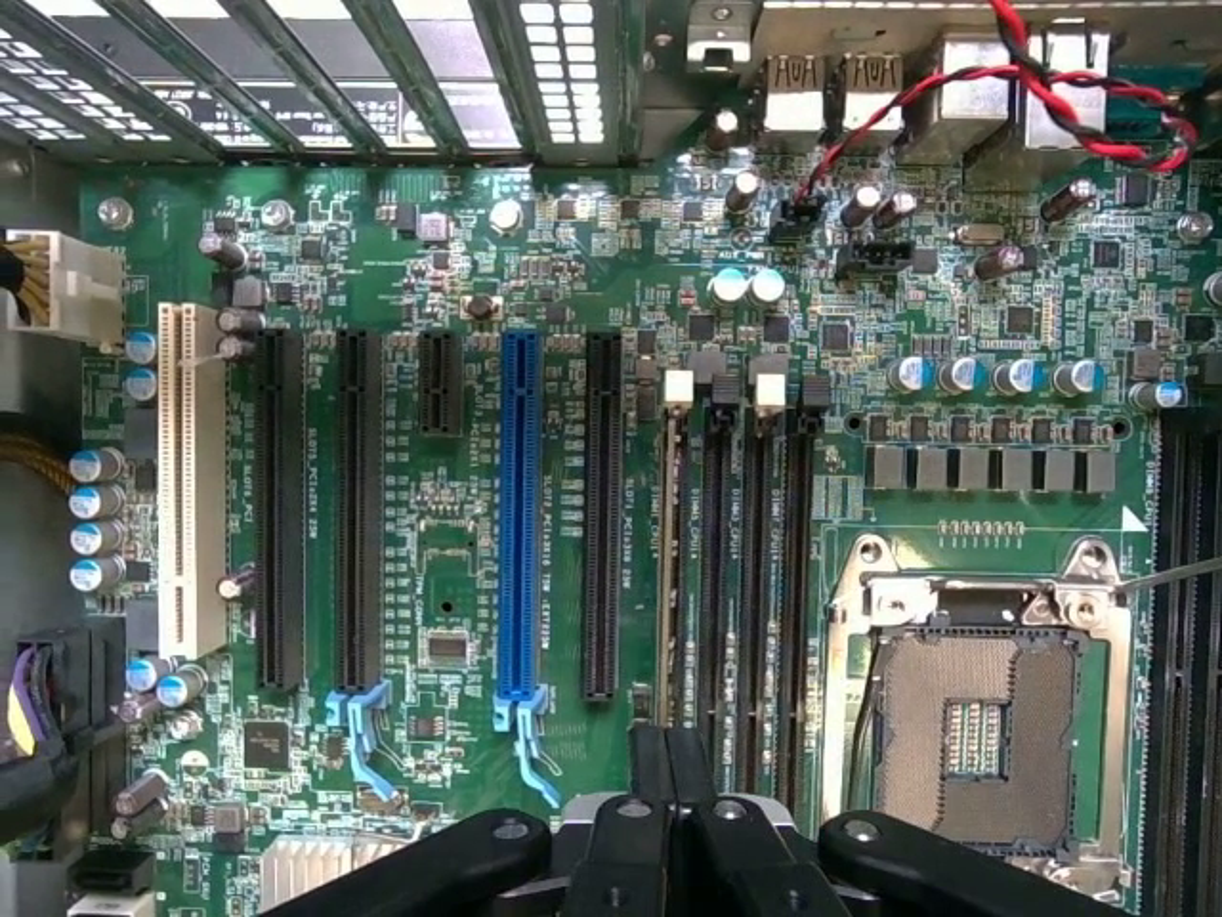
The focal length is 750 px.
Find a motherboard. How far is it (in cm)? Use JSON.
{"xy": [520, 463], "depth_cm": 18.5}
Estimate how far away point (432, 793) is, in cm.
19.7
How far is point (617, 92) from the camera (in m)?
0.151
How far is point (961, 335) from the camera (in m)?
0.189
